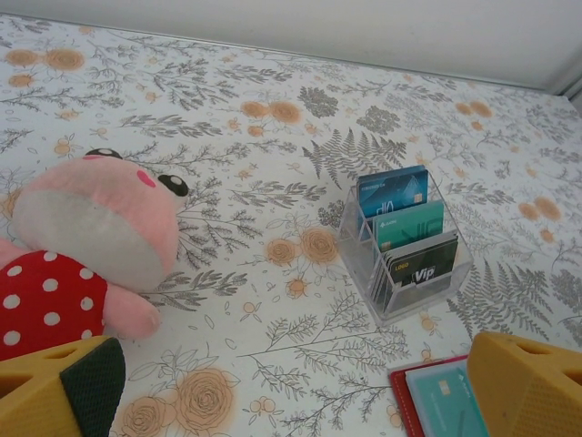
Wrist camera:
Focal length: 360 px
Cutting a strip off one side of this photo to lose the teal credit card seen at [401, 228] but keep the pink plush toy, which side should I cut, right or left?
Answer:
right
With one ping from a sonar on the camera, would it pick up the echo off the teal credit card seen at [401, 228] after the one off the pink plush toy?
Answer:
yes
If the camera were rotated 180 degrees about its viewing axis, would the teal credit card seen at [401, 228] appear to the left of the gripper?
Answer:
yes
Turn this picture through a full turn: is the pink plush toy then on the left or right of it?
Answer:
left
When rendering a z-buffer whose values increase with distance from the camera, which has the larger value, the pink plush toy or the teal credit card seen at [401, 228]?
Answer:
the teal credit card
